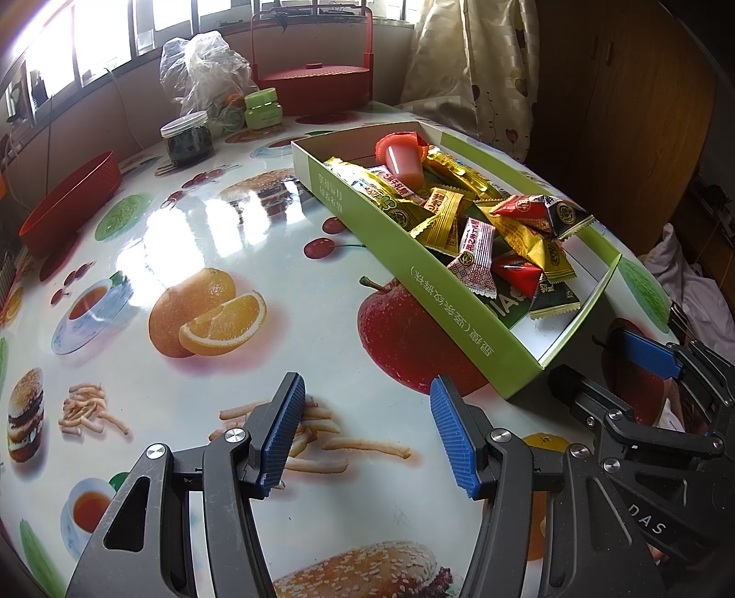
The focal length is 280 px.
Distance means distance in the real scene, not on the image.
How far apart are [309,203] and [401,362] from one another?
0.147 meters

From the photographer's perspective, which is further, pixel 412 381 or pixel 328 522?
pixel 412 381

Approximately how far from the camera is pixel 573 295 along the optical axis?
0.140 m

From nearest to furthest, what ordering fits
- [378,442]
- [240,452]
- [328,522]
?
1. [240,452]
2. [328,522]
3. [378,442]

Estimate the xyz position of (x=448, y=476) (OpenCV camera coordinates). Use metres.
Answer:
(0.036, 0.072, 0.102)

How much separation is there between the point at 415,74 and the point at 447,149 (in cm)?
58.0

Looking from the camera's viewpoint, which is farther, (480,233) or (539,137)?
(539,137)

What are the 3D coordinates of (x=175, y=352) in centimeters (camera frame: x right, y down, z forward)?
(-10.6, 2.4, 13.2)

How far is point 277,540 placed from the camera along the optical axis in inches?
3.27

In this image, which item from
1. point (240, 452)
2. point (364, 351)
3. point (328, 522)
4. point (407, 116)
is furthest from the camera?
point (407, 116)

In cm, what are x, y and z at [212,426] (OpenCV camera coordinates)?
(-7.2, 5.5, 11.1)

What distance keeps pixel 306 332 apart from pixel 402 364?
0.167 ft

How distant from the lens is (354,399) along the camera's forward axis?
0.123 meters

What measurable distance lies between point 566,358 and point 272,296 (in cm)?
17.8

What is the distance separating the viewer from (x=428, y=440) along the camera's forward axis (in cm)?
11.2

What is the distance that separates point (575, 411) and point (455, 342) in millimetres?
74

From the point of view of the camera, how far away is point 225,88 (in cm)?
31.3

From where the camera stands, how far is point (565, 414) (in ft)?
0.377

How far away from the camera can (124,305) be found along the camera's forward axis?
14.9cm

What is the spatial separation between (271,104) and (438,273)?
0.372 metres

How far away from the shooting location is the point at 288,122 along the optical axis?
36.0cm

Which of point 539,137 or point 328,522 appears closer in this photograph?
point 328,522

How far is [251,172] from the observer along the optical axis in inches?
9.82
